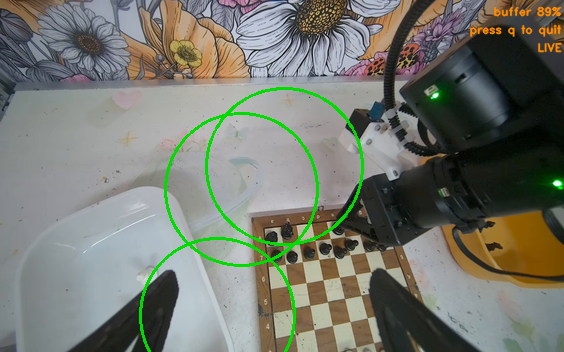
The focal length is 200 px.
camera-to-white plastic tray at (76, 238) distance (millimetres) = 255
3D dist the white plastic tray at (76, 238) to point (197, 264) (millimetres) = 170
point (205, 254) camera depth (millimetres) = 293
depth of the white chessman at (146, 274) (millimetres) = 258
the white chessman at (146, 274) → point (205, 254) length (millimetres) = 73
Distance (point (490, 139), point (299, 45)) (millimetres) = 417
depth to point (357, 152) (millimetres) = 255
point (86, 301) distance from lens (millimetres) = 245
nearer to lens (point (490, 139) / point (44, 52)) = point (490, 139)
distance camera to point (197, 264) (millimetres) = 227
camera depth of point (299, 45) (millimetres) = 455
